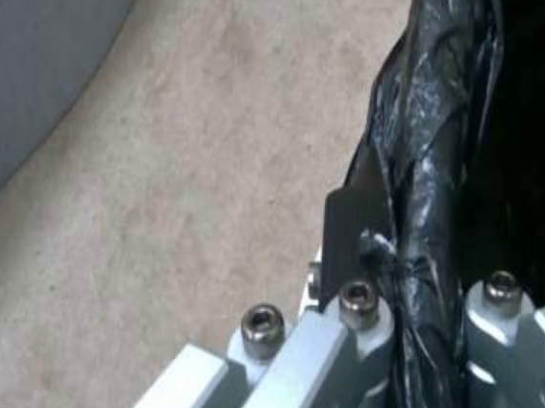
(1) Identify the one closer to the camera: the spot at (136, 320) or the spot at (344, 22).
Solution: the spot at (136, 320)
(2) ok so the spot at (135, 115) and the spot at (155, 275), which one is further away from the camera in this shot
Solution: the spot at (135, 115)
(3) distance from the spot at (155, 275) to the spot at (30, 268)?
Solution: about 0.16 metres
(4) Any idea how far the spot at (344, 22) is from the spot at (135, 115)?
Solution: about 0.30 metres
(5) How much distance separates the camera from the spot at (30, 268)?
Solution: about 0.59 metres
(6) How far back from the lens is the spot at (54, 371)?
Solution: about 0.51 metres
(7) Could you estimate how far the spot at (41, 83) is from the camera?
Solution: about 0.64 metres
